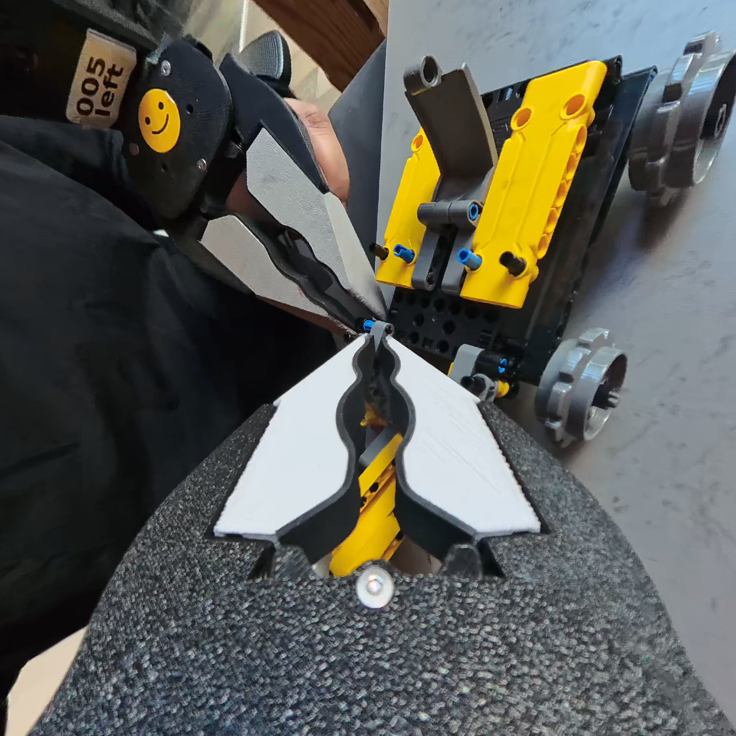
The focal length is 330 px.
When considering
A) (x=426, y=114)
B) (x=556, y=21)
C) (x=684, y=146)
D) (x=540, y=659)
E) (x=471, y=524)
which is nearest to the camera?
(x=540, y=659)

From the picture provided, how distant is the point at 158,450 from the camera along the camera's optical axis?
0.25 m

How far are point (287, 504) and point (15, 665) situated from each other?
0.945 feet

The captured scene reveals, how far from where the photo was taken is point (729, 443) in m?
0.10

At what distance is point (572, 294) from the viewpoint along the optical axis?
0.373ft

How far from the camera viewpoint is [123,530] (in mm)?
227

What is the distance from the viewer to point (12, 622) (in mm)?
196

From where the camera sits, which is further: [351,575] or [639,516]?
[639,516]

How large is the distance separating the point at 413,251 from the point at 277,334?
0.20 meters

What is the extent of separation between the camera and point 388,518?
134 millimetres

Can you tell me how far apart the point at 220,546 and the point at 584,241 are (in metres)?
0.14

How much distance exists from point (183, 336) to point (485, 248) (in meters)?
0.24

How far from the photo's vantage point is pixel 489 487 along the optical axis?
2.79 inches

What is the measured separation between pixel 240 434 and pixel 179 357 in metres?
0.22

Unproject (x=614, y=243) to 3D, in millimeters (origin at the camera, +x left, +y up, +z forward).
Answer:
(-91, 46, 121)

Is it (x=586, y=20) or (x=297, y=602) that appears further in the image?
(x=586, y=20)

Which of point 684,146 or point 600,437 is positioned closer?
point 684,146

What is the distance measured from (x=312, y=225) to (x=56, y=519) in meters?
0.23

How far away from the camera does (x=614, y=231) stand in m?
0.12

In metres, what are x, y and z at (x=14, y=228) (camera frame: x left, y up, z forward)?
(0.218, 0.086, 0.215)

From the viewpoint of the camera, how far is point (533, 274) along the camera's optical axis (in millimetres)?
108

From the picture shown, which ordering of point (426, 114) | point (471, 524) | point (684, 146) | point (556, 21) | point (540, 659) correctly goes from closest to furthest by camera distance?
point (540, 659)
point (471, 524)
point (684, 146)
point (426, 114)
point (556, 21)

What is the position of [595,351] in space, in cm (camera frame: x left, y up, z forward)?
(-7.1, 0.5, 10.1)
